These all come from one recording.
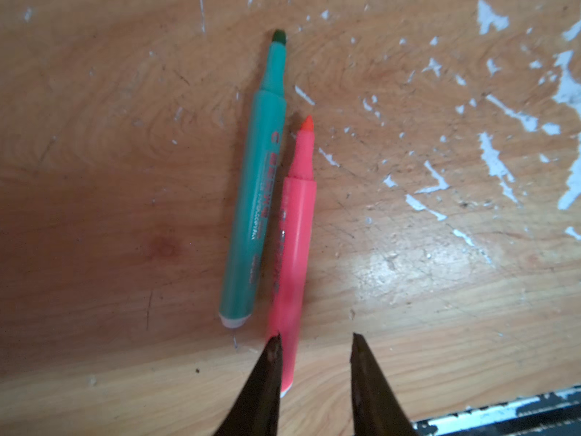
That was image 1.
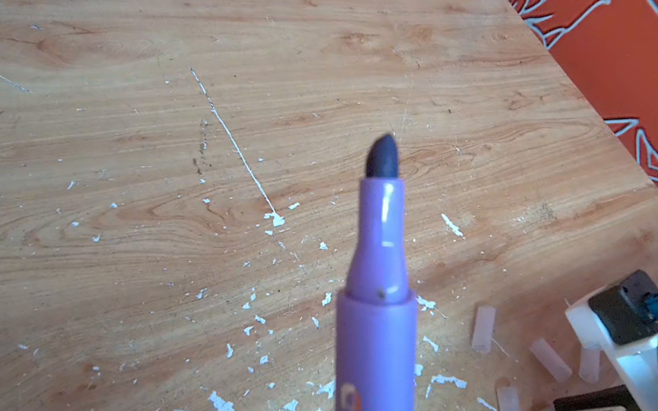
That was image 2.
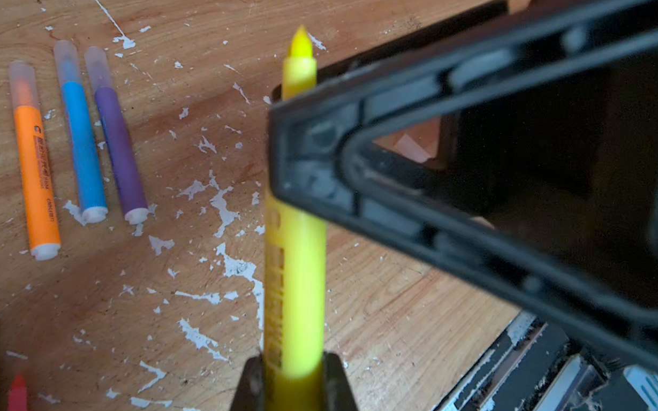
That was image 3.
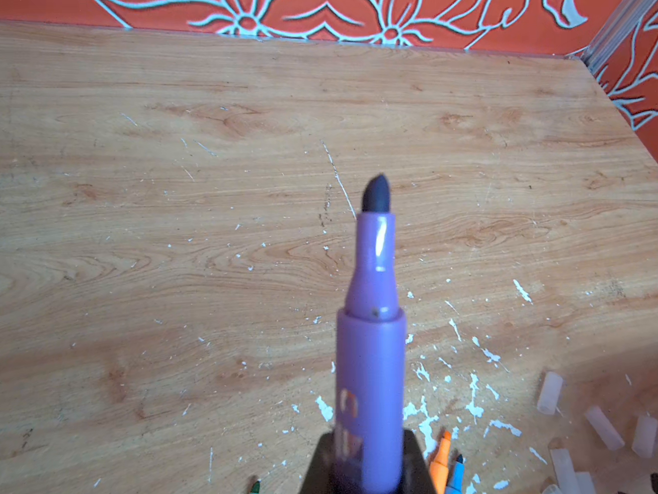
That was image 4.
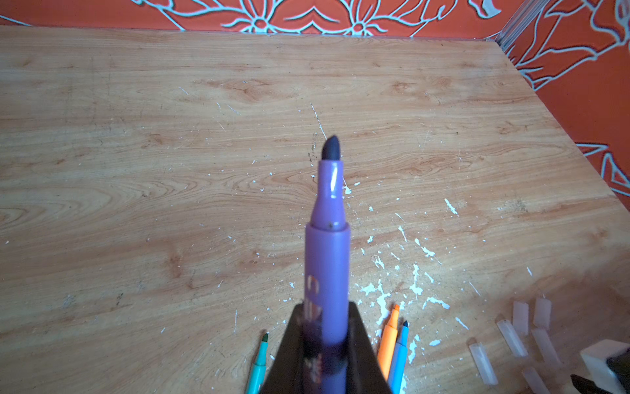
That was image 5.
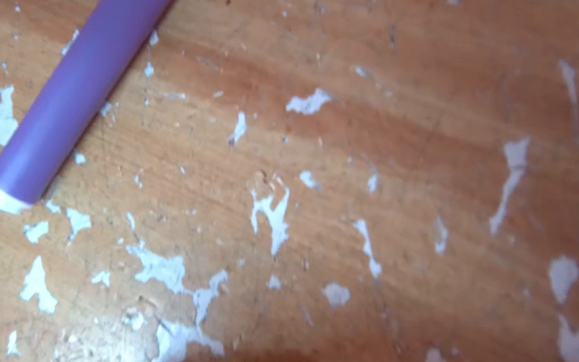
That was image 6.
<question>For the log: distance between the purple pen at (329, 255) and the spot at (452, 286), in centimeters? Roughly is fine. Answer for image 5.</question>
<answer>~32 centimeters</answer>
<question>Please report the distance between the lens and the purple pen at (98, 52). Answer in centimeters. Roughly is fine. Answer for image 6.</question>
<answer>~10 centimeters</answer>
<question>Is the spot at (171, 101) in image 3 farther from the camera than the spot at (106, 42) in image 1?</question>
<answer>yep</answer>
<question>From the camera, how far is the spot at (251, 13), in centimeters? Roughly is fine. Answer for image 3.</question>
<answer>~33 centimeters</answer>
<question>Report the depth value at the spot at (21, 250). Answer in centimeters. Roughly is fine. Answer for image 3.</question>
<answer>~20 centimeters</answer>
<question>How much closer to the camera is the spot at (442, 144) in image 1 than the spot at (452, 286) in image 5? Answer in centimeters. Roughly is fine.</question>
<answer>20 centimeters</answer>
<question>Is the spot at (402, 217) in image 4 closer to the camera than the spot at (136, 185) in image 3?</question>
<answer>nope</answer>
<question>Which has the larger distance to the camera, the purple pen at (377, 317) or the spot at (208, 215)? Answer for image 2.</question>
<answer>the spot at (208, 215)</answer>
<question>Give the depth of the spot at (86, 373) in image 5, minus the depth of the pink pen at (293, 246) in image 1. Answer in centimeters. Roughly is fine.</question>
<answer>11 centimeters</answer>
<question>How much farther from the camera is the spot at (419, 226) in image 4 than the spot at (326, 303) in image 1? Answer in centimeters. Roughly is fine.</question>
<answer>27 centimeters</answer>
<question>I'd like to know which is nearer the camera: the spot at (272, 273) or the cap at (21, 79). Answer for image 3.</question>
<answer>the spot at (272, 273)</answer>
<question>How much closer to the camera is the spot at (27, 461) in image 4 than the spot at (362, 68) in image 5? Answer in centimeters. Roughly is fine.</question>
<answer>22 centimeters</answer>
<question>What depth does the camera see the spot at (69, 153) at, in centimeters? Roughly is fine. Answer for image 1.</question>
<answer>~12 centimeters</answer>
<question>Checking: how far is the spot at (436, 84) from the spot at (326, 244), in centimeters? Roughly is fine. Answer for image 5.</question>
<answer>~55 centimeters</answer>
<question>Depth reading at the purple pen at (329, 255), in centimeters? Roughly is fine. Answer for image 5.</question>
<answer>~7 centimeters</answer>
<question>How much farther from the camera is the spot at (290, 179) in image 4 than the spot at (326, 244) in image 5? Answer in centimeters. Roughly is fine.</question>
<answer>33 centimeters</answer>
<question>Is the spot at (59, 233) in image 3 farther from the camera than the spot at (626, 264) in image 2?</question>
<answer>nope</answer>
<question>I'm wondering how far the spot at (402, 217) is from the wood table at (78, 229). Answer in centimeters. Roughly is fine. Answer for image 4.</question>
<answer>~33 centimeters</answer>
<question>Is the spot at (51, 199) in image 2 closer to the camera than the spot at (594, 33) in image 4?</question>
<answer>yep</answer>
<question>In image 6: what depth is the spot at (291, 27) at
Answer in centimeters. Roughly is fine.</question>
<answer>~11 centimeters</answer>
